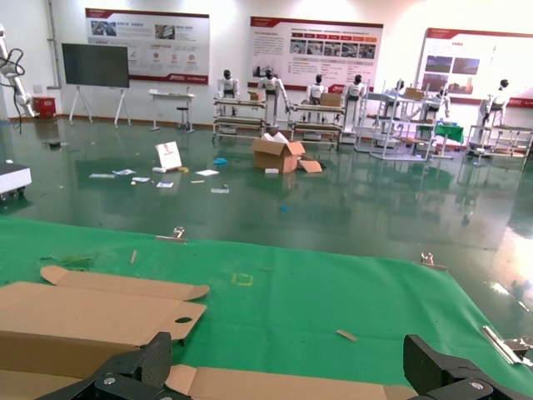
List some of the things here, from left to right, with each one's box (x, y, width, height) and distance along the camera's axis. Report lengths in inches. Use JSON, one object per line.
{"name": "brown cardboard box", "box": [0, 267, 208, 111], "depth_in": 16.2}
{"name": "white humanoid robot", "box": [0, 24, 36, 177], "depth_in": 107.2}
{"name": "red box", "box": [33, 97, 23, 22], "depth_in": 240.9}
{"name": "brown cardboard scrap", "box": [41, 266, 168, 35], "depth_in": 23.0}
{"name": "black television screen", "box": [62, 43, 67, 45], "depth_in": 235.5}
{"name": "wall poster board", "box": [86, 8, 124, 76], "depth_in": 230.0}
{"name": "white standing desk", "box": [149, 89, 46, 43], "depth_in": 243.8}
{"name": "white humanoid robot", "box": [218, 69, 22, 48], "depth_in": 233.6}
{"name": "wall poster board", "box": [248, 17, 135, 75], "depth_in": 216.9}
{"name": "brown cardboard box", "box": [248, 91, 15, 10], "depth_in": 232.4}
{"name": "brown cardboard box", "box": [252, 138, 53, 35], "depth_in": 171.1}
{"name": "white humanoid robot", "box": [257, 68, 32, 59], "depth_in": 229.1}
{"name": "brown cardboard box", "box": [320, 93, 21, 14], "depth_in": 218.6}
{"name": "white humanoid robot", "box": [341, 74, 25, 59], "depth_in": 207.8}
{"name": "brown cardboard box", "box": [404, 88, 21, 13], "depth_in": 190.3}
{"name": "wall poster board", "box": [417, 28, 116, 80], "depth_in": 189.6}
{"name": "white humanoid robot", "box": [477, 79, 34, 47], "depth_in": 188.2}

